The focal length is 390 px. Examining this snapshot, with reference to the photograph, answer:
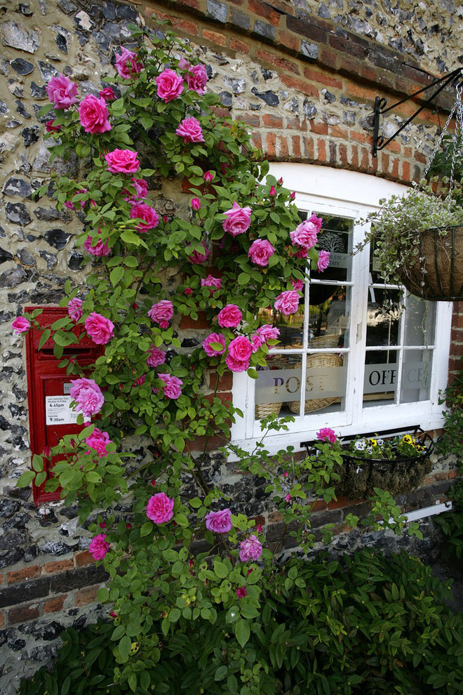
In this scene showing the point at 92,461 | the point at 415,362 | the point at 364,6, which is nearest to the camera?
the point at 92,461

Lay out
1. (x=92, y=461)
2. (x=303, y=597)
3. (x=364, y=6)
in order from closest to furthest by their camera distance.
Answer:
(x=92, y=461) → (x=303, y=597) → (x=364, y=6)

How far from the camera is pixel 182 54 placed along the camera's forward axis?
200 cm

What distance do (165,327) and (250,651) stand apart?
1.48 metres

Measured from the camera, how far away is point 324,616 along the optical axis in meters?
2.07

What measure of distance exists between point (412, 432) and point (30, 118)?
310 cm

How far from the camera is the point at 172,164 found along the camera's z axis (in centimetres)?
199

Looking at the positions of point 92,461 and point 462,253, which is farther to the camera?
point 462,253

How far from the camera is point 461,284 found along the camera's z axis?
2.10m

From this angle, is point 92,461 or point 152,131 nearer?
point 92,461

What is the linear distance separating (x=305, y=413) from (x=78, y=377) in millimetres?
1497

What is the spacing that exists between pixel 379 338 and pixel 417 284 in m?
0.78

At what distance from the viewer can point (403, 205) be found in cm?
228

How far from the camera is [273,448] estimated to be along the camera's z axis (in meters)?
2.41

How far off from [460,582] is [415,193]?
2.91 m

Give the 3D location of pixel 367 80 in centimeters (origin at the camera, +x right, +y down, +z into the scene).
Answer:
(89, -174, 256)

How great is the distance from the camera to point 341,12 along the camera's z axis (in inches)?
98.0

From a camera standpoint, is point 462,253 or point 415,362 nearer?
point 462,253

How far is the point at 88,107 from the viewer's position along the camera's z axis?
152cm

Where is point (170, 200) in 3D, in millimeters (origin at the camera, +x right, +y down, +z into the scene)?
(-319, -772, 2061)

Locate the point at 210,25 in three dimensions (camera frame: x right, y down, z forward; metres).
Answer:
(-0.11, -1.70, 2.07)

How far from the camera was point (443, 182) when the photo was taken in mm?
2902

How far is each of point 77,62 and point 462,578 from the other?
4.22 m
